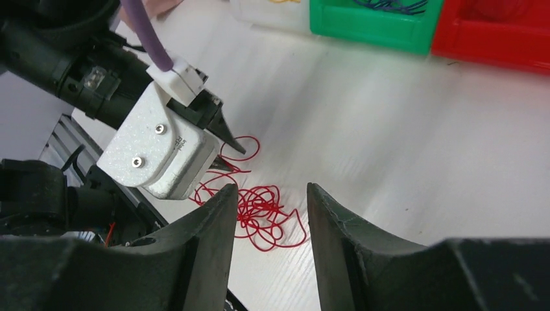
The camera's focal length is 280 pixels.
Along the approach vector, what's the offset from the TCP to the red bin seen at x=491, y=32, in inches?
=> 4.4 in.
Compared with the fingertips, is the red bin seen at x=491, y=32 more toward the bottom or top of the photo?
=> Top.
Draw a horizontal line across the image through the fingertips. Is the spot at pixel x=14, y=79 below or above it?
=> Above.
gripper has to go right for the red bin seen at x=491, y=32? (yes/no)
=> Yes.
